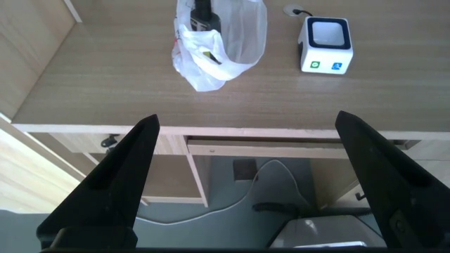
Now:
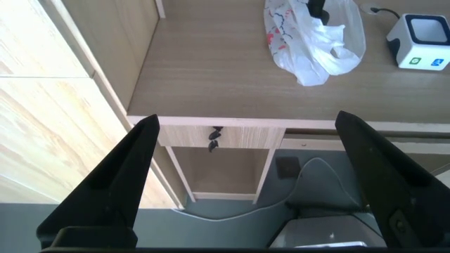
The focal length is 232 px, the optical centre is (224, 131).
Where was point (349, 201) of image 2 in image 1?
[302, 202]
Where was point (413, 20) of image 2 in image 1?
[314, 23]
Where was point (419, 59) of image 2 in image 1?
[318, 63]
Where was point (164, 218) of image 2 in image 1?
hidden
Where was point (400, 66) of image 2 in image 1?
[303, 70]
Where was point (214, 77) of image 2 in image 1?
[112, 83]
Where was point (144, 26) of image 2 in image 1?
[46, 32]
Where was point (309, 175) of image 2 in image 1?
[265, 177]
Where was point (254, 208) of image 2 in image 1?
[207, 211]
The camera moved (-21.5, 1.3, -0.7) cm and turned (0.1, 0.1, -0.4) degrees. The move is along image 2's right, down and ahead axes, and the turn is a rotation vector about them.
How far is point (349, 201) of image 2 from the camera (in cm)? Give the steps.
Match in image 1: (302, 202)
Lens distortion: small
With the camera's turn undone = (302, 202) rotated by (-0.1, -0.1, 0.4) degrees = (301, 203)
Parallax in x = 301 - 349 = -48 px
Pixels from centre = 301 - 224 = 77 px
Depth = (focal length × move right - pixels from centre × move ahead) / parallax = (232 × (-21.5) - 77 × (-0.7)) / (-48) = (-4988 - (-53.9)) / (-48) = -4934.1 / (-48) = 102.8 cm
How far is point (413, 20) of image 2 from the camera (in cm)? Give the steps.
Match in image 1: (314, 23)
Lens distortion: small
With the camera's turn undone = (314, 23) rotated by (-0.1, -0.1, 0.4) degrees = (314, 24)
Parallax in x = 314 - 413 = -99 px
Pixels from centre = 314 - 224 = 90 px
Depth = (focal length × move right - pixels from centre × move ahead) / parallax = (232 × (-21.5) - 90 × (-0.7)) / (-99) = (-4988 - (-63)) / (-99) = -4925 / (-99) = 49.7 cm
